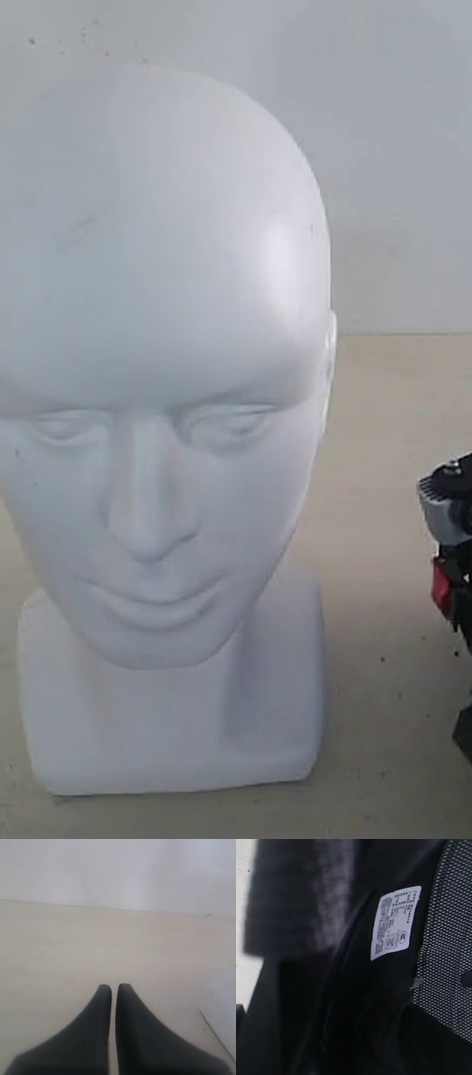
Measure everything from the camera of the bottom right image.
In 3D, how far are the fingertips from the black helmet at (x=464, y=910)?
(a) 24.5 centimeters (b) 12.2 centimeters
(b)
